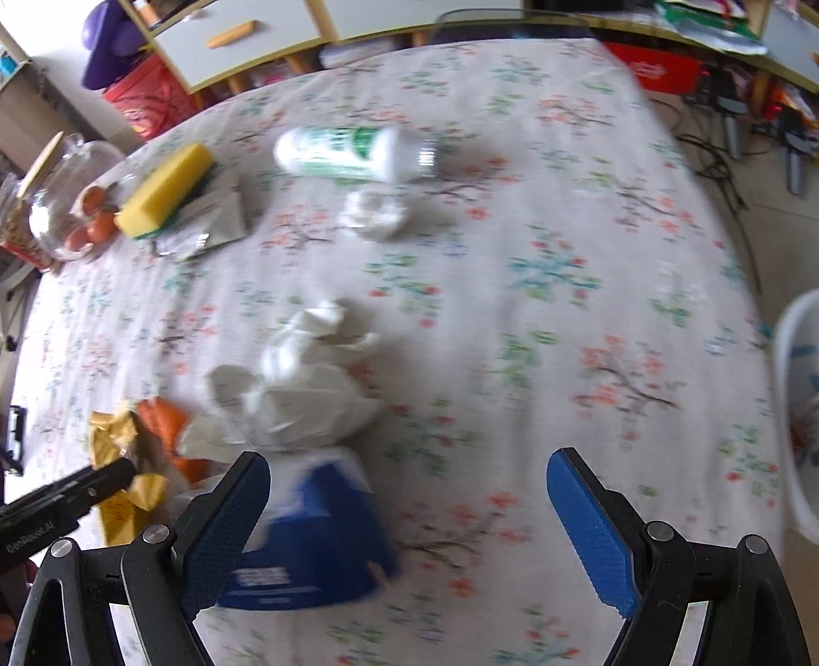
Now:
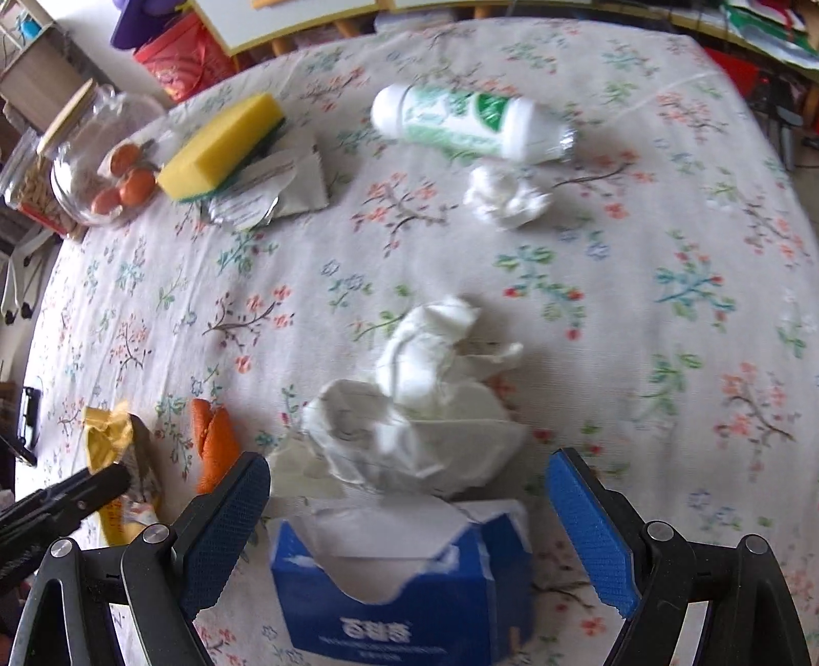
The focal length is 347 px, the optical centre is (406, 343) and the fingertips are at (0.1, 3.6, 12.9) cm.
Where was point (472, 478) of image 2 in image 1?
[317, 433]
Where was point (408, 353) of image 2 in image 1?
[283, 346]
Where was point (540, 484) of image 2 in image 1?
[398, 451]
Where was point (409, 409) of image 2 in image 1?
[277, 386]
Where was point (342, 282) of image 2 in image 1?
[251, 297]
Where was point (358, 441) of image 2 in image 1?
[232, 406]
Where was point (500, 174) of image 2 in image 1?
[370, 196]
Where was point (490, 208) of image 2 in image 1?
[360, 225]
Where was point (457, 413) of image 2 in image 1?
[308, 385]
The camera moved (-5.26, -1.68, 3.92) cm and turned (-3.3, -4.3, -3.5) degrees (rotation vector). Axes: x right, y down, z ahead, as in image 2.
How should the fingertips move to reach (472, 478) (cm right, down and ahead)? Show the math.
Match in image 1: (317, 433)
Lens distortion: too large to triangulate
Depth by eye ≈ 12.2 cm
Right of the camera ≈ 2.5 cm
Down from the camera ≈ 5.1 cm
From the fingertips = (right, down, depth) - fingertips = (2.5, 5.1, 12.2) - (0.1, 3.6, 12.9) = (2.4, 1.5, -0.7) cm
Would the fingertips close on that exact spot? maybe
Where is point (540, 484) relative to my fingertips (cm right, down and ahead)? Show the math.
Match in image 1: (398, 451)
Lens distortion: too large to triangulate
Depth by eye ≈ 13.2 cm
Right of the camera ≈ 5.8 cm
Down from the camera ≈ 6.0 cm
From the fingertips = (right, down, depth) - fingertips = (5.8, 6.0, 13.2) - (0.1, 3.6, 12.9) = (5.7, 2.4, 0.3) cm
Would the fingertips close on that exact spot? no
